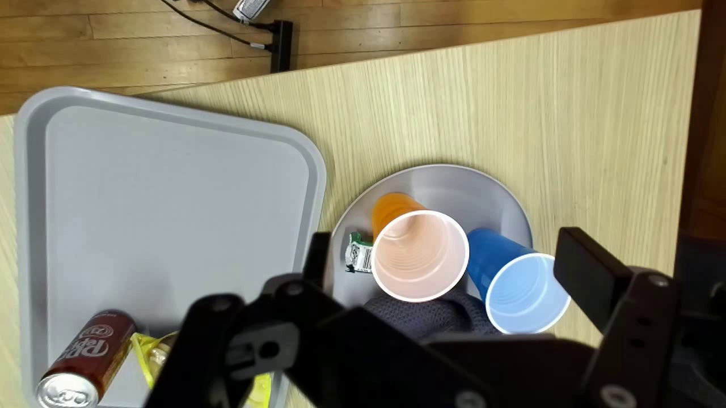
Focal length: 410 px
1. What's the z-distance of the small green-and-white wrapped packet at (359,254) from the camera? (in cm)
I'd say 48.5 cm.
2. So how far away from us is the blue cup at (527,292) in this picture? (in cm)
It's roughly 46.9 cm from the lens.
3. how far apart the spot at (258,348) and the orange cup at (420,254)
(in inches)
14.2 in or so.
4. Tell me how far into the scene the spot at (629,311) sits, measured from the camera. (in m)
Roughly 0.092 m from the viewpoint.
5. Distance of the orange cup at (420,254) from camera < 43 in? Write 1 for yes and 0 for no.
1
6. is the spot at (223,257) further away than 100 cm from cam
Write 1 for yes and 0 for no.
0
